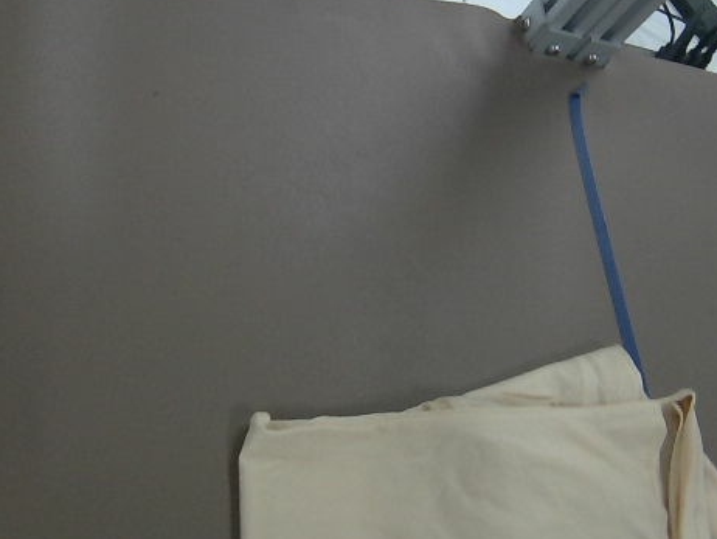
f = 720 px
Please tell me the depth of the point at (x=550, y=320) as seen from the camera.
~41.7 centimeters

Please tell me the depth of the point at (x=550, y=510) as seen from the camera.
~36.0 centimeters

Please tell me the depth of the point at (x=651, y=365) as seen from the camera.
~43.2 centimeters

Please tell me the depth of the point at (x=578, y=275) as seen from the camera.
~44.0 centimeters

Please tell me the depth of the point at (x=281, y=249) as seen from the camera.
~36.9 centimeters

